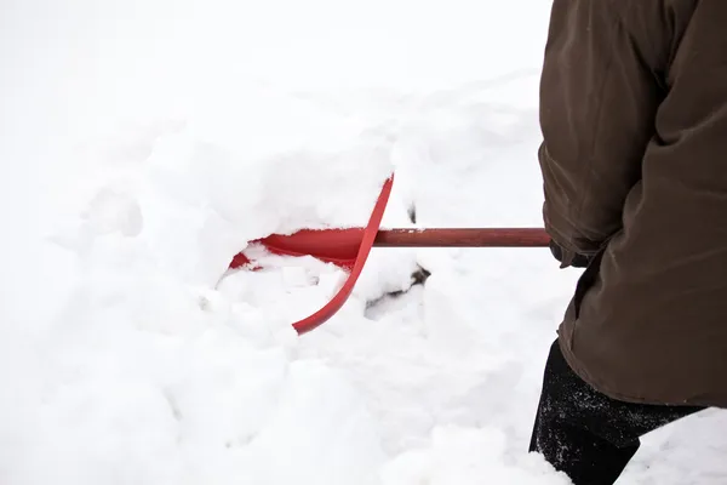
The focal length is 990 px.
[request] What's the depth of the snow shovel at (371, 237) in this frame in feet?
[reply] 6.6 ft.
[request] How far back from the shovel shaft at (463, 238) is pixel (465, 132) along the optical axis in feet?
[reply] 1.9 ft.
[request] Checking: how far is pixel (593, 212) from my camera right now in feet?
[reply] 4.5 ft.
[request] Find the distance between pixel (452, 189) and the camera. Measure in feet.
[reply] 8.0 ft.
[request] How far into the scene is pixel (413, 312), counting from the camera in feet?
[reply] 7.1 ft.
